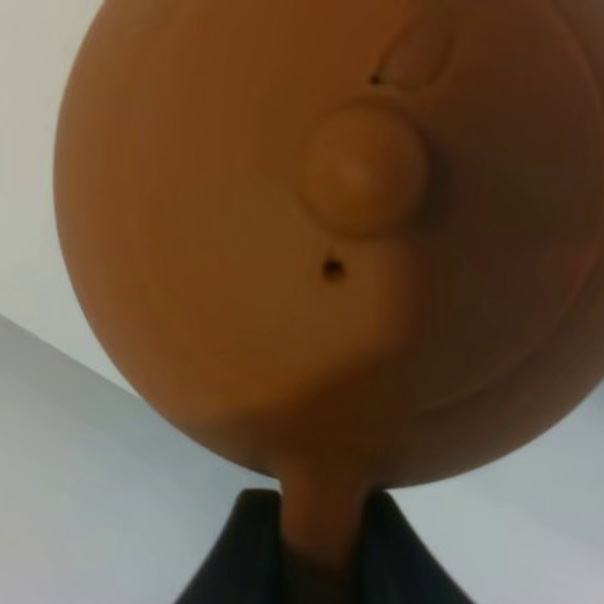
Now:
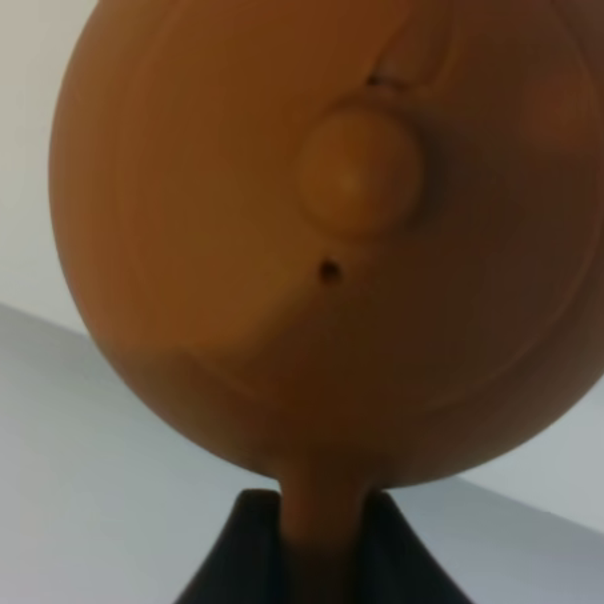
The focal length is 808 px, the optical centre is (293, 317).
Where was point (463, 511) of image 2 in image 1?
hidden
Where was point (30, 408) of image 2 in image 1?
out of view
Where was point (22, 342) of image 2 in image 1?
out of view
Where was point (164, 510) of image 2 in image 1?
[37, 512]
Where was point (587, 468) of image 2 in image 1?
[468, 545]
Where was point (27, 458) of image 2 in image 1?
out of view
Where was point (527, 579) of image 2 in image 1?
out of view
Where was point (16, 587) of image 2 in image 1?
out of view
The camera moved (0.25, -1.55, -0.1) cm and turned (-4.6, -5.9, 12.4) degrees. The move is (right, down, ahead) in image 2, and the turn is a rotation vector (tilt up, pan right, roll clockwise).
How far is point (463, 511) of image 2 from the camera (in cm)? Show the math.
In image 1: hidden, so can't triangulate
Estimated depth ≈ 41.2 cm
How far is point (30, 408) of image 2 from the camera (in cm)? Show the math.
In image 1: out of view, so can't triangulate
Estimated depth ≈ 43.6 cm
